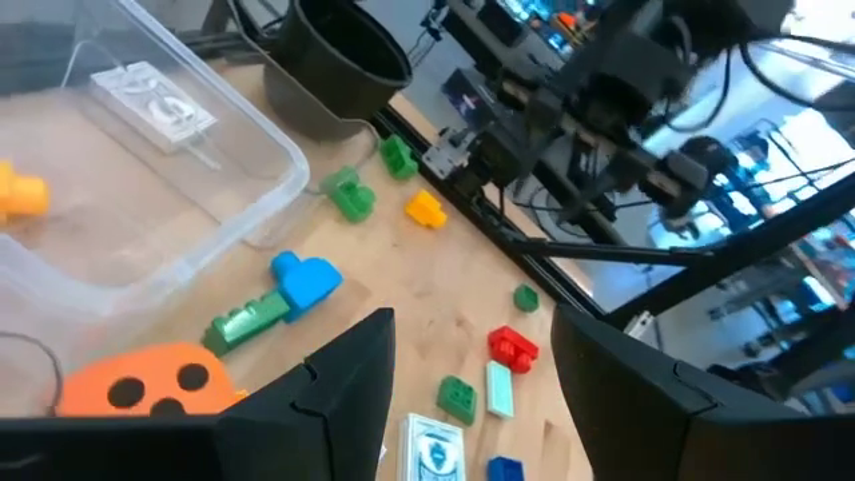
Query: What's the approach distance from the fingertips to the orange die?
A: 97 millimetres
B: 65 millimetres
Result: A
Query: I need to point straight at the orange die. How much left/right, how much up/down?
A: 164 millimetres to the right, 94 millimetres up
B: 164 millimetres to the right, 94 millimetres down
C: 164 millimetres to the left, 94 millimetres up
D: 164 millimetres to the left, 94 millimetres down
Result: D
